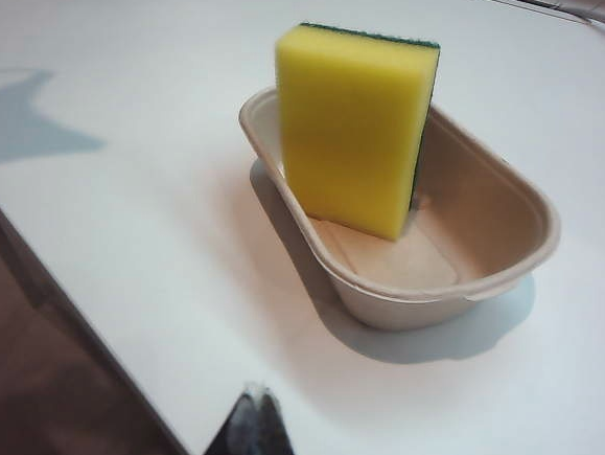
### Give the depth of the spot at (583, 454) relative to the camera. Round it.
Estimated at 18 centimeters.

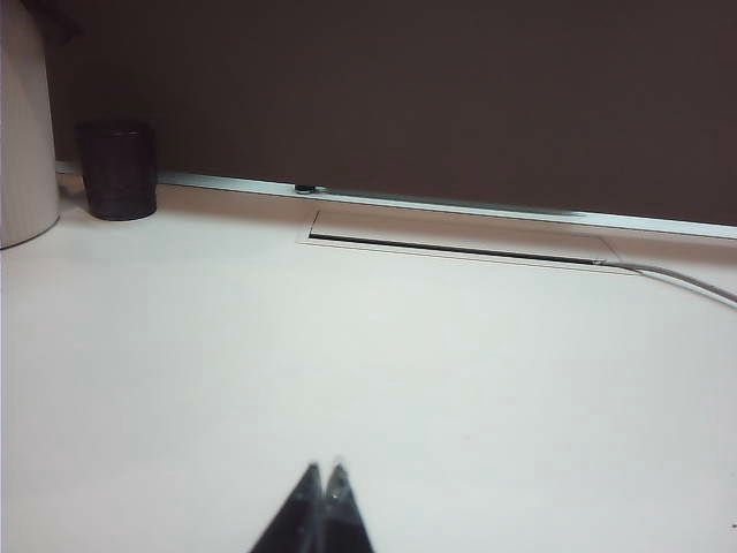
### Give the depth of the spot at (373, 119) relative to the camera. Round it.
Estimated at 66 centimeters.

